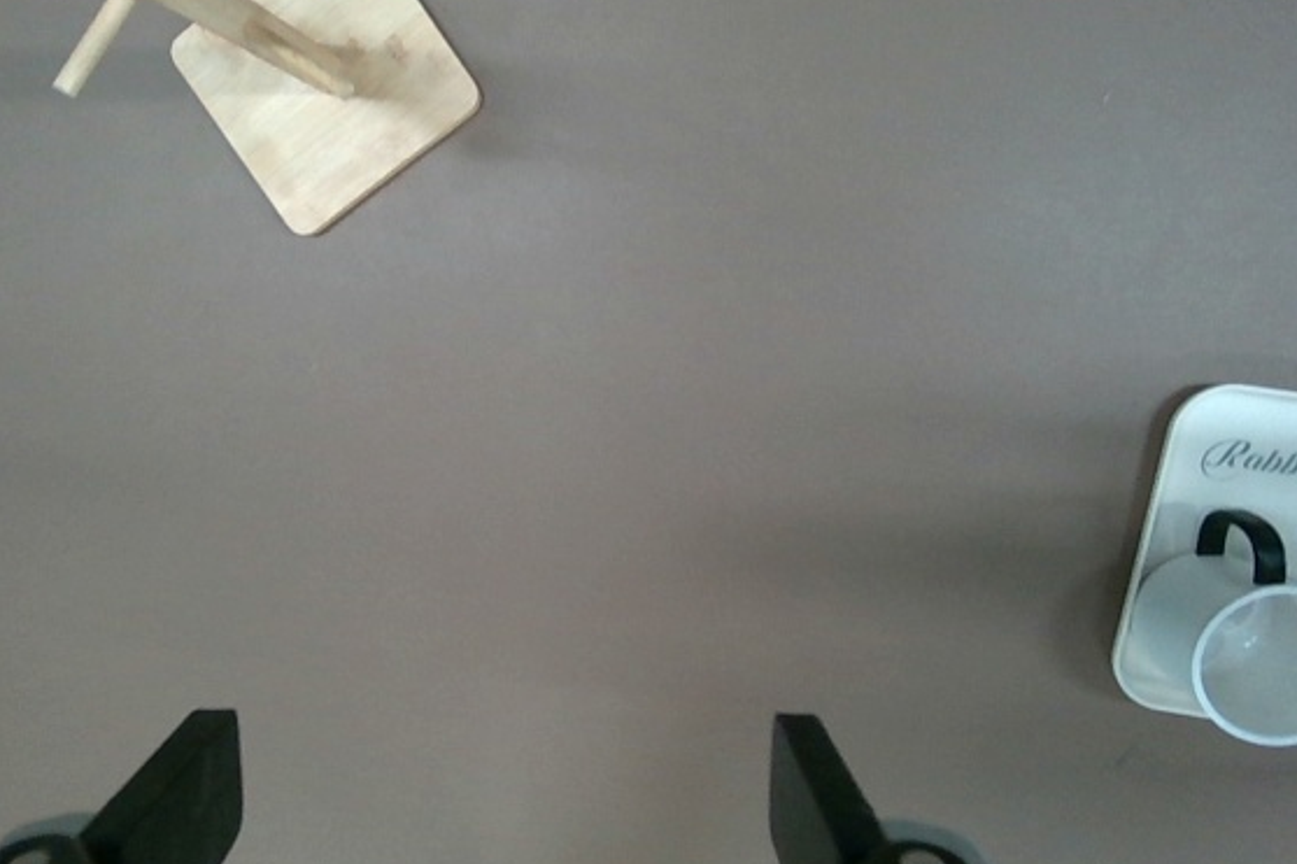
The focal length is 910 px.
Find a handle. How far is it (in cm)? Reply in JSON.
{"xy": [1218, 522], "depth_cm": 55.9}
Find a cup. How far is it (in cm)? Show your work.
Location: (1223, 611)
Endpoints: (1218, 511), (1218, 725)
Size in pixels = 725 − 511 = 214 px
Actual size ≈ 12.9 cm
Depth = focal length × actual size ÷ size in pixels = 910 × 12.9 ÷ 214 = 54.9 cm
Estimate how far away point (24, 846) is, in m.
0.106
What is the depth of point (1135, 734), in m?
0.614
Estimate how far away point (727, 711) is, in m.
0.645
